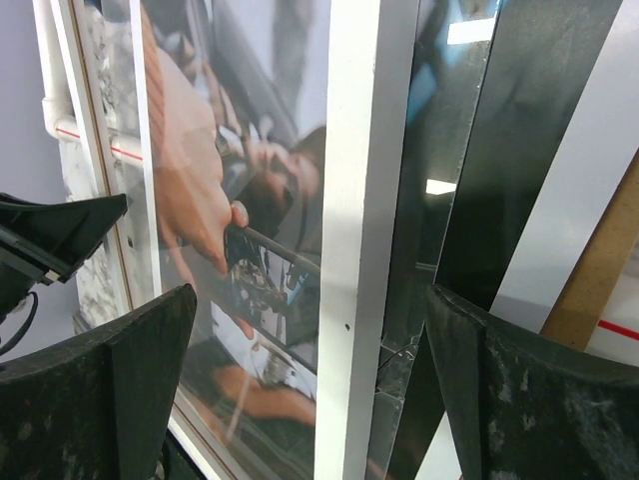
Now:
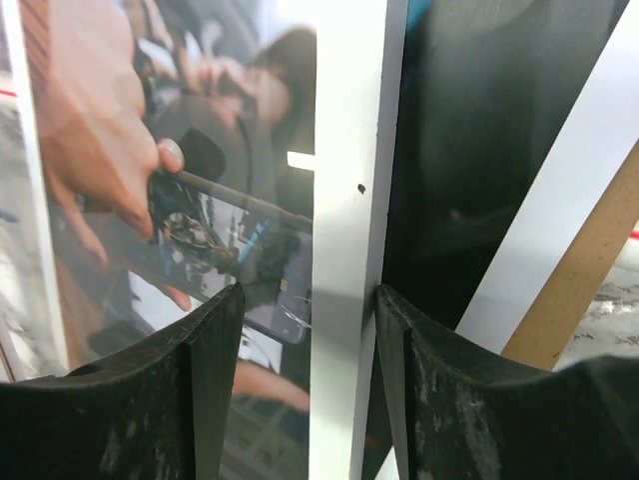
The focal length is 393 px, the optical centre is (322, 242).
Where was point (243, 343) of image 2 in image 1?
[291, 373]
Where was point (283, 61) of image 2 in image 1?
[313, 150]
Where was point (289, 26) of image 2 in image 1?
[317, 124]
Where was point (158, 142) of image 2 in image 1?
[231, 203]
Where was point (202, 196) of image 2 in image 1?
[261, 248]
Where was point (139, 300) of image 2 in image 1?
[217, 325]
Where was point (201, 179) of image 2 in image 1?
[260, 235]
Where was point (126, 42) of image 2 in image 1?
[211, 128]
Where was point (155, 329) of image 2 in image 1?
[228, 351]
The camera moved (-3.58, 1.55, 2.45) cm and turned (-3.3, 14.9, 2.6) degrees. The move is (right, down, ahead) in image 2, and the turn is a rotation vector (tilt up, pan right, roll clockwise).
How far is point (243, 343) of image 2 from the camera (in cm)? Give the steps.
Same point in image 1: (291, 373)
Lens distortion: small
Without the rotation = (291, 373) rotated by (3.3, -14.9, -2.6) degrees = (191, 358)
Disparity in x = 191 - 243 = -52 px
Pixels from centre = 191 - 322 = -131 px
Depth = (focal length × move right - pixels from centre × move ahead) / disparity = (393 × (-3.58) - (-131) × 2.45) / (-52) = (-1406.94 - (-320.95)) / (-52) = -1085.99 / (-52) = 20.9 cm
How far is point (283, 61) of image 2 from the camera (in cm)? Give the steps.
Same point in image 1: (313, 150)
Lens distortion: small
Without the rotation = (313, 150) rotated by (3.3, -14.9, -2.6) degrees = (202, 124)
Disparity in x = 202 - 283 = -81 px
Pixels from centre = 202 - 322 = -120 px
Depth = (focal length × move right - pixels from centre × move ahead) / disparity = (393 × (-3.58) - (-120) × 2.45) / (-81) = (-1406.94 - (-294)) / (-81) = -1112.94 / (-81) = 13.7 cm
